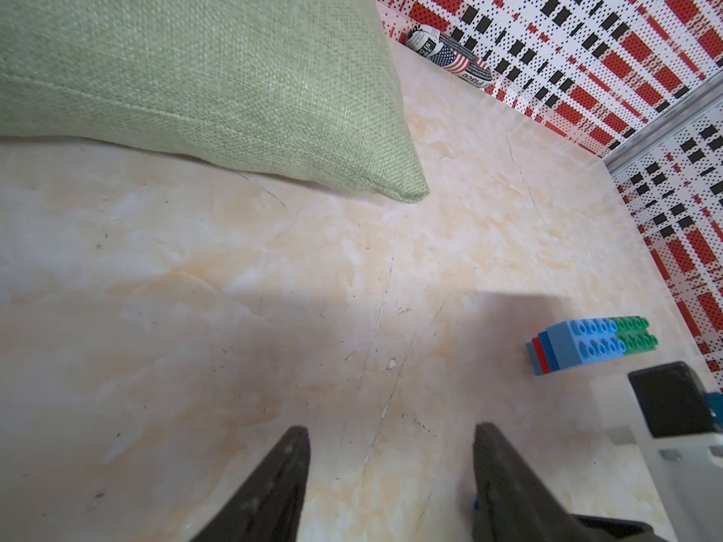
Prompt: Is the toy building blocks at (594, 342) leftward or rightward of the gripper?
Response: right

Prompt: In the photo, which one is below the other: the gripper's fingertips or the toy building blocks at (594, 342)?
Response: the gripper's fingertips

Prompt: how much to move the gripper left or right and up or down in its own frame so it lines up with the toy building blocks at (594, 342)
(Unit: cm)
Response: 16.2 cm right, 7.0 cm down

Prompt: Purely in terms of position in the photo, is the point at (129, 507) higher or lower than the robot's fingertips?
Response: lower

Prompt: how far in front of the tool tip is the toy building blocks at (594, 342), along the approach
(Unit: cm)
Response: around 12.8 cm

